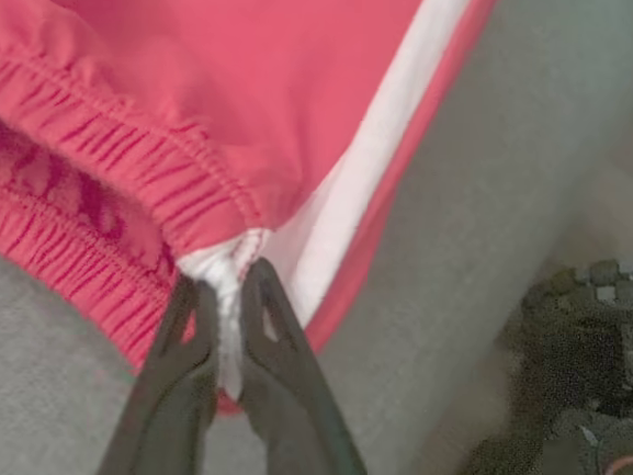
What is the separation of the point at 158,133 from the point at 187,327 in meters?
0.05

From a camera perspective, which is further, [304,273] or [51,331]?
[51,331]

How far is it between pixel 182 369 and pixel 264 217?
38 mm

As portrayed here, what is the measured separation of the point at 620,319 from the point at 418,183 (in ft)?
1.05

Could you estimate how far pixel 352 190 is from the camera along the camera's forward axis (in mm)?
118

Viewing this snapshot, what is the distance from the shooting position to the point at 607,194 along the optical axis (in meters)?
0.71

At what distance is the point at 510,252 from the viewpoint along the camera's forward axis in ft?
0.72

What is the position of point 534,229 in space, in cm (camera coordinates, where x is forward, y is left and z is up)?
(22.8, -8.5, 0.3)

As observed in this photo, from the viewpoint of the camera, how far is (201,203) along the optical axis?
0.343ft

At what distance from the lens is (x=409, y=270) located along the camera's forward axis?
19.5cm

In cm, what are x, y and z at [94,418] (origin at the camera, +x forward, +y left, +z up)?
(14.1, 6.1, -5.0)

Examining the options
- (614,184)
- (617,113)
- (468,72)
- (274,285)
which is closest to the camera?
(274,285)

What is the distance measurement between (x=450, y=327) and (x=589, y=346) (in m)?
0.33

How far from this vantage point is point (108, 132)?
0.370 feet

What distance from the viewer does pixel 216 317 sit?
0.09m

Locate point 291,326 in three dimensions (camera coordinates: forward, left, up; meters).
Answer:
(0.085, 0.004, -0.014)

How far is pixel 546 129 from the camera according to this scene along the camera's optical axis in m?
0.25

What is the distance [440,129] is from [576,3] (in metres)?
0.12

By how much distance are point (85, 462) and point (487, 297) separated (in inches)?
5.80

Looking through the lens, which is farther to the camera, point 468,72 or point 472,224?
point 468,72

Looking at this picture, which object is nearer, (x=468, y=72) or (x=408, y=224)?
(x=408, y=224)

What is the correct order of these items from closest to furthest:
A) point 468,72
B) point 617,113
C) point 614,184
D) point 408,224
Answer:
point 408,224, point 468,72, point 617,113, point 614,184

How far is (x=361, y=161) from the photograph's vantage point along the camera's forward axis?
0.402 feet
